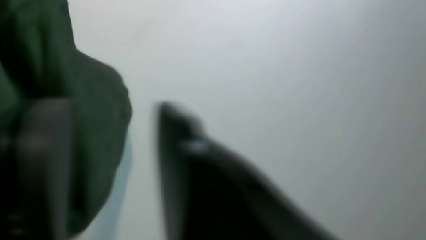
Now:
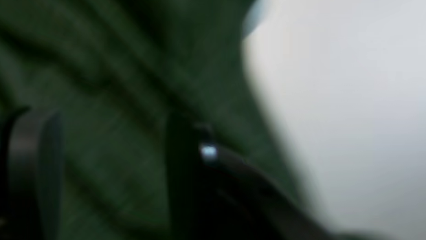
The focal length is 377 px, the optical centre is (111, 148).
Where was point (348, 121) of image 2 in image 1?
out of view
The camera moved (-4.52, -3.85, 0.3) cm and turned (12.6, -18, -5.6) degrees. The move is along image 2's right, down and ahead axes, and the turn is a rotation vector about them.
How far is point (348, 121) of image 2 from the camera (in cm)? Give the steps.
In image 1: out of view, so can't triangulate
Depth by eye ≈ 21.2 cm
